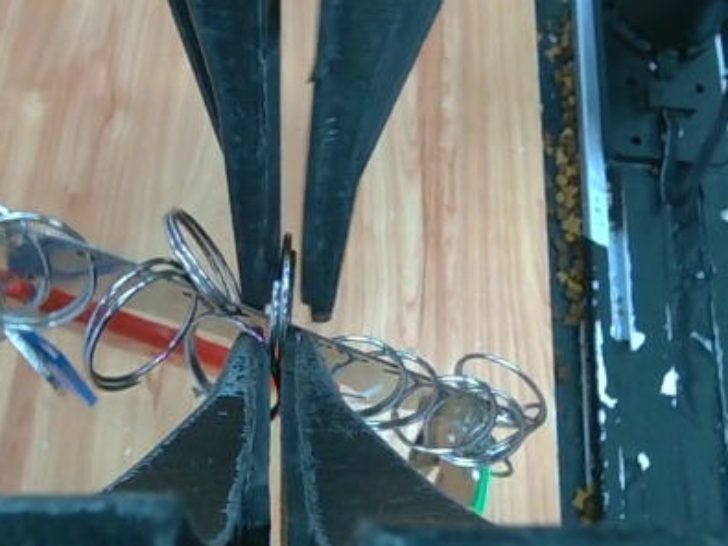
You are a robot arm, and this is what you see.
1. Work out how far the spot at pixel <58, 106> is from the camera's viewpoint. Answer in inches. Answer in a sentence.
Seen from the camera, the spot at pixel <58, 106> lies at a depth of 17.4 inches.
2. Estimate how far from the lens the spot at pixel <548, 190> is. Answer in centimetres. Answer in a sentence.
The camera sees the spot at pixel <548, 190> at a depth of 48.0 centimetres.
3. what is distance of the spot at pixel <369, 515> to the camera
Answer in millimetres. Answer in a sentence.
The distance from the camera to the spot at pixel <369, 515> is 74 millimetres.
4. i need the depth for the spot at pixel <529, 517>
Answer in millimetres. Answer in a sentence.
Measured from the camera, the spot at pixel <529, 517> is 393 millimetres away.
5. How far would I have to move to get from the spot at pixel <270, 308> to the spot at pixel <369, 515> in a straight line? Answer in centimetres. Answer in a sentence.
The spot at pixel <270, 308> and the spot at pixel <369, 515> are 7.0 centimetres apart.
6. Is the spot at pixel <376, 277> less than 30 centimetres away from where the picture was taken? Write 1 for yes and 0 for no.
0
